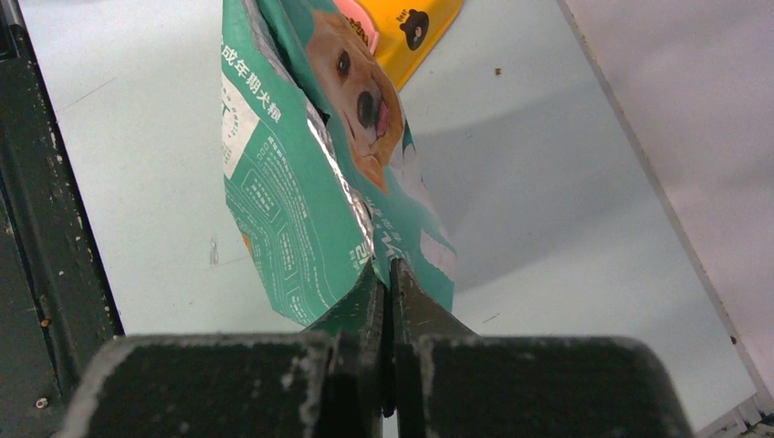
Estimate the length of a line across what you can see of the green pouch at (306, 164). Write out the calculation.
Real size ≈ 14.2 cm
Opposite edges: (226, 194), (408, 128)
Apparent size = √((408 - 226)² + (194 - 128)²) = 194 px
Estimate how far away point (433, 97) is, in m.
0.540
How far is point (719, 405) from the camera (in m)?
0.526
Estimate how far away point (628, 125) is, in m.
0.591
